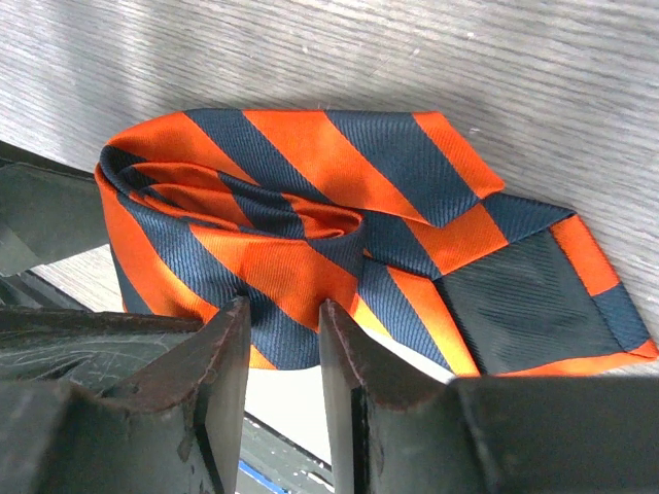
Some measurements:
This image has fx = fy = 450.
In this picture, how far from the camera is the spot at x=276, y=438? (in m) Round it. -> Around 0.26 m.
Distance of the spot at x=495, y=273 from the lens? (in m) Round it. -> Around 0.13 m.
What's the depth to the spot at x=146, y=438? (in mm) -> Around 46 mm.
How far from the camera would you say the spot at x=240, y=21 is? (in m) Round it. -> Around 0.13 m.
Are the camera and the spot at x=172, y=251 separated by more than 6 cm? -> Yes.
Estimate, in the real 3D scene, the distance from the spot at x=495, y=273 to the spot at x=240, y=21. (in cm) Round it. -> Around 11 cm.
